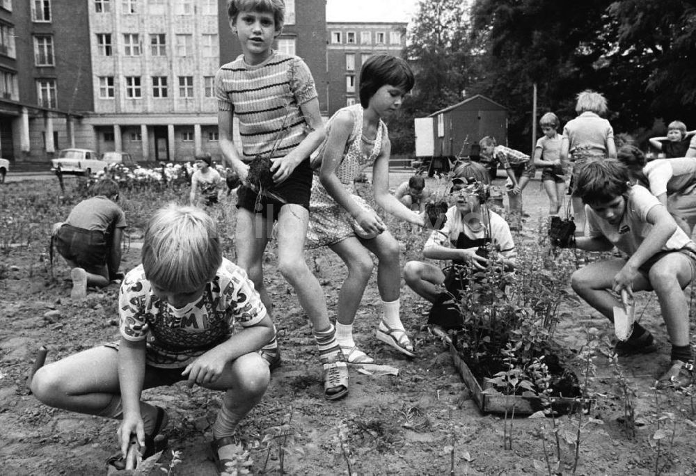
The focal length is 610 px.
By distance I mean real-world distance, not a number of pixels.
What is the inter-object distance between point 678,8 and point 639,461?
14.5 meters

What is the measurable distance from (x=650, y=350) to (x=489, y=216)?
45.4 inches

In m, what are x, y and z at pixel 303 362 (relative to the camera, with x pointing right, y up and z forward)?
(-0.24, -0.68, 3.31)

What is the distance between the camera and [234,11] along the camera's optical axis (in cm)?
291

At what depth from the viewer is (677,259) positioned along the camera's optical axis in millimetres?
3104

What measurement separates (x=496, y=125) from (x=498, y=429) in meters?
24.1

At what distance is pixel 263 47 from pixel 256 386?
163 centimetres

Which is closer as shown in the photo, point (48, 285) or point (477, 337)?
point (477, 337)

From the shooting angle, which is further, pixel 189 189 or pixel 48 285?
pixel 189 189

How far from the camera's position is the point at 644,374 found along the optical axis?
3.14 meters

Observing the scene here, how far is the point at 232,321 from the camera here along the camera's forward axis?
2.26 meters

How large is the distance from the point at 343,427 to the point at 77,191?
11.1 meters

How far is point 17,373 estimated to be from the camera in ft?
10.3

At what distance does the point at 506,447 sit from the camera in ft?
7.66

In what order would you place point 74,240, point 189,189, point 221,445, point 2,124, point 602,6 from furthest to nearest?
point 2,124 → point 602,6 → point 189,189 → point 74,240 → point 221,445

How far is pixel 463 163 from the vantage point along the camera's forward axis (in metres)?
3.75

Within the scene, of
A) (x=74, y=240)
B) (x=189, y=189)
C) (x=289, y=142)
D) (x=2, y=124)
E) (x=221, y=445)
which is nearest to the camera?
(x=221, y=445)

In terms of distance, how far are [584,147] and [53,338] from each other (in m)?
5.80

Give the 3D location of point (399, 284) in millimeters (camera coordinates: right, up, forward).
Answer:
(282, -259, 3379)

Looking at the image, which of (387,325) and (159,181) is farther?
(159,181)

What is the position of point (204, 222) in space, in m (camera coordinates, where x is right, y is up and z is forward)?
(-0.45, 0.05, 1.94)

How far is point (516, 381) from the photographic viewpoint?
2439 millimetres

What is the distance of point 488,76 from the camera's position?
4091 cm
